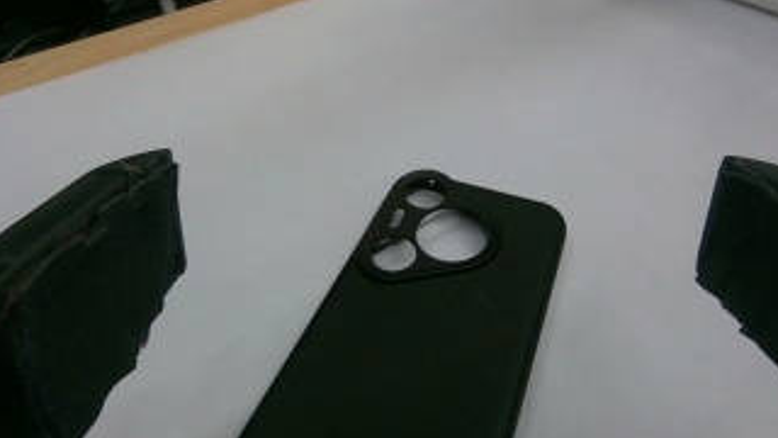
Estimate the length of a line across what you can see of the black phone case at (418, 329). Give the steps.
Physical size ~ 7.6 cm
Endpoints: (321, 303), (530, 359)
Size in the image = sqrt((530 - 321)**2 + (359 - 303)**2) = 216 px
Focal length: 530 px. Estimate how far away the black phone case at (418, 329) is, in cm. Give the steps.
Depth = focal length * physical size / size in the image = 530 * 7.6 / 216 = 18.6 cm
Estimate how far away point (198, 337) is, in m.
0.198
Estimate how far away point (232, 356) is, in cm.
19.2
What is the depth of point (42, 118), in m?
0.313
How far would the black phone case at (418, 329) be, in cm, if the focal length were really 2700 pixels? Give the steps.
Depth = focal length * physical size / size in the image = 2700 * 7.6 / 216 = 95.0 cm
